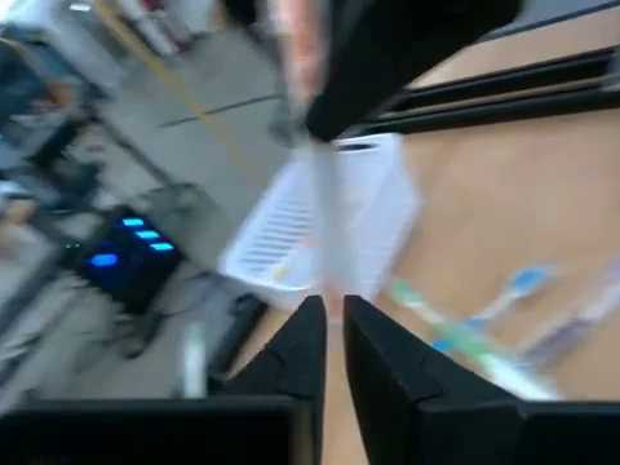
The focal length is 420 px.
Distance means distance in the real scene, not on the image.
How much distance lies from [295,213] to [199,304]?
1.74 meters

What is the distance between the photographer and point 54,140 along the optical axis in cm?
245.3

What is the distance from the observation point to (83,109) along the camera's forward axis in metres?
2.48

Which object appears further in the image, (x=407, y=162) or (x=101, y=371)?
(x=101, y=371)

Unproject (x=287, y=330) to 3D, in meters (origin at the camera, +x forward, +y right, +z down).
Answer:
(0.082, -0.005, 0.019)

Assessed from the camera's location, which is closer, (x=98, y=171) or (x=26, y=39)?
(x=26, y=39)

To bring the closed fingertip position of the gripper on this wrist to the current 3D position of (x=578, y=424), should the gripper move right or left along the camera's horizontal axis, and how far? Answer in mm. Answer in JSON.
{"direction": "right", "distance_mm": 17}

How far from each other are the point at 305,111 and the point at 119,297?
243.8 cm

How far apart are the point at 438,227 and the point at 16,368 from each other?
9.132ft

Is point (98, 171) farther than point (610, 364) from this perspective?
Yes

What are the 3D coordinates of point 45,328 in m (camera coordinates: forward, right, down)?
(2.380, -1.561, 0.568)

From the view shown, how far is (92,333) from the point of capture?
256.1 centimetres

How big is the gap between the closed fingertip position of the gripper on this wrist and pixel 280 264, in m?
0.32

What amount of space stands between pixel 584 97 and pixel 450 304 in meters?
0.24

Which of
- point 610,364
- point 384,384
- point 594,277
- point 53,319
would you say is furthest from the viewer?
point 53,319

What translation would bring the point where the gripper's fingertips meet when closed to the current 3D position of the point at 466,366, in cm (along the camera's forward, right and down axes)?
(21.7, 11.6, 8.3)

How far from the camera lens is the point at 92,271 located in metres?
2.19

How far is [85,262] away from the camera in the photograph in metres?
2.17

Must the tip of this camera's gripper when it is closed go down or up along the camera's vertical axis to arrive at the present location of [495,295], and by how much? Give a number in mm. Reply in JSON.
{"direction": "down", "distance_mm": 31}

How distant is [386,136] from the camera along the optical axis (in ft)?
1.40

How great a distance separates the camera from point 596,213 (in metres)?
0.35

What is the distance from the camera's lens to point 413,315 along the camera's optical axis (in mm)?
379

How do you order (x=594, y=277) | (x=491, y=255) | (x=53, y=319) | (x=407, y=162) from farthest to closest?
(x=53, y=319), (x=407, y=162), (x=491, y=255), (x=594, y=277)

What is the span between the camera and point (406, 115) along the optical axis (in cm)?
57.1

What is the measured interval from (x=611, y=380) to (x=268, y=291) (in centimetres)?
27.0

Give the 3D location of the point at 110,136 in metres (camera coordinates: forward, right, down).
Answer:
(2.805, -1.370, -0.660)
